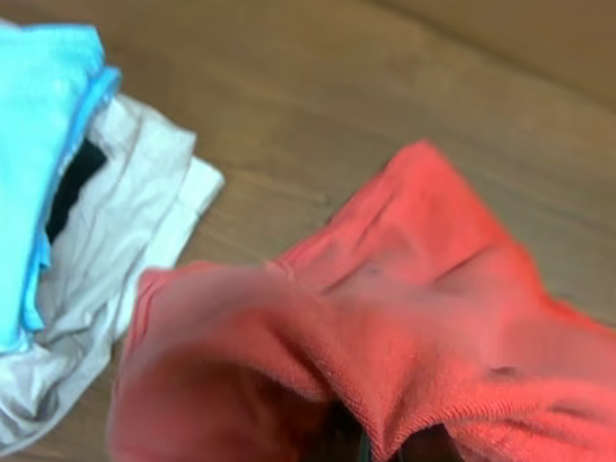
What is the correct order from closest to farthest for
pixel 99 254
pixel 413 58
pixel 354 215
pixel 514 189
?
pixel 99 254 < pixel 354 215 < pixel 514 189 < pixel 413 58

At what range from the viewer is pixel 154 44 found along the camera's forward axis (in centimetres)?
56.5

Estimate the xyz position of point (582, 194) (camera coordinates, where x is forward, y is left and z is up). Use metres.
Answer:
(0.543, -0.304, 0.040)

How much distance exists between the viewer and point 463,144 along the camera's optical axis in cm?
55.3

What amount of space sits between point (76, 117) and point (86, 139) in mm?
24

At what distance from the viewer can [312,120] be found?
54.9 centimetres

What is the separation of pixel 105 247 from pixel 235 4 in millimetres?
311

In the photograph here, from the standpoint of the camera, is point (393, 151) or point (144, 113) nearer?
point (144, 113)

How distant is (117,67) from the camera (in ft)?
1.813

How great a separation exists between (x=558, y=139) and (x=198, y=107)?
39.5cm

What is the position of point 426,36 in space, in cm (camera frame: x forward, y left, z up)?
(59.8, -13.9, 22.9)

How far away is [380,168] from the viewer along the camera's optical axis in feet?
1.756

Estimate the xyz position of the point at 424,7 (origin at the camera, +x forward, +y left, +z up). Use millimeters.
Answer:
(585, -134, 259)

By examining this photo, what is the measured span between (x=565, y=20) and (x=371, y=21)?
0.705 ft

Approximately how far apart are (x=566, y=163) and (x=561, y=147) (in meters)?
0.021

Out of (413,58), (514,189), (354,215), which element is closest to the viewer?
(354,215)

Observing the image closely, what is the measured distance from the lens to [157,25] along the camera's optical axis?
1.879 feet

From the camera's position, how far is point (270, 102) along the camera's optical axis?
55.2 centimetres

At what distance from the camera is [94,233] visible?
1.442 feet

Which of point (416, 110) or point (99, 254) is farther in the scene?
point (416, 110)

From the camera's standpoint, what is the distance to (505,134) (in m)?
0.561

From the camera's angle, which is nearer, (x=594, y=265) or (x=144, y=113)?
(x=144, y=113)

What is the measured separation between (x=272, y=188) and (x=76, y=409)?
0.246m
